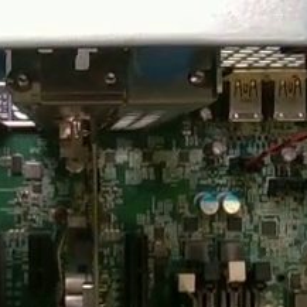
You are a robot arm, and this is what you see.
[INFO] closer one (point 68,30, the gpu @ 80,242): point 68,30
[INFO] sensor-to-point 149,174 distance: 10 in
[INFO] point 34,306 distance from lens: 9 in
